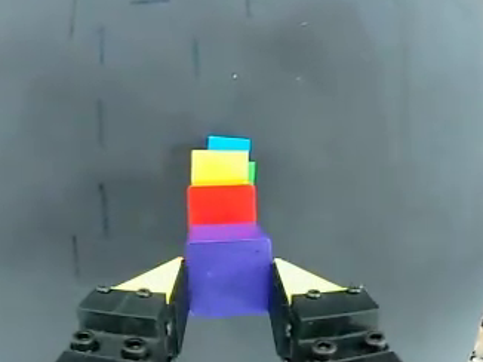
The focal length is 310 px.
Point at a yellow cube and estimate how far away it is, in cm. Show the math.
Position in the image: (211, 166)
Edge pixels: (191, 167), (248, 167)
Span in the image = 248 - 191 = 57 px
Real span ≈ 3.0 cm
Depth = focal length * real span / span in the image = 310 * 3.0 / 57 = 16.3 cm
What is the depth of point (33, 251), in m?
0.24
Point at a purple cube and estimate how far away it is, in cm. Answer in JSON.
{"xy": [228, 257], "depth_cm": 11.2}
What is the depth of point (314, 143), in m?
0.26
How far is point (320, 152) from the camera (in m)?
0.26
